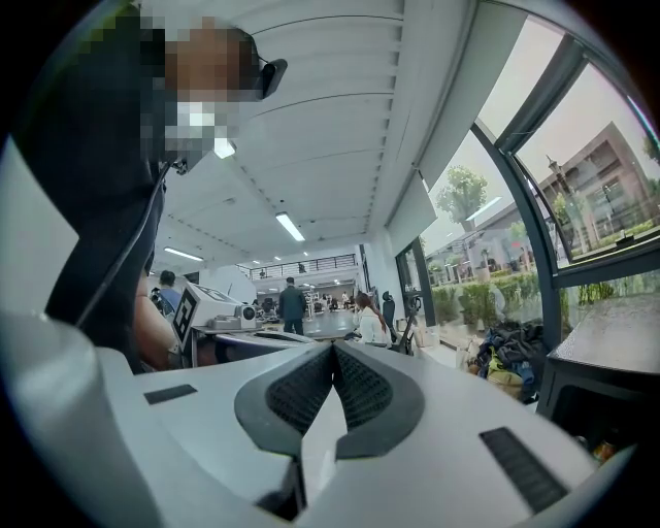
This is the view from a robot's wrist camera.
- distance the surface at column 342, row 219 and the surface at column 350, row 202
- I get 25.4 inches.
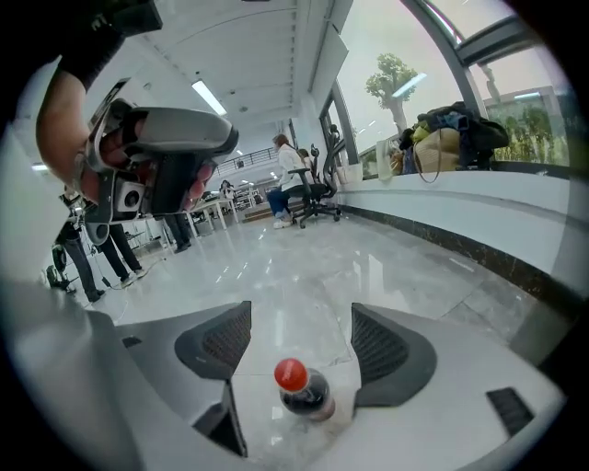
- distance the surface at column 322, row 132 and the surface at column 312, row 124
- I get 11.1 inches.
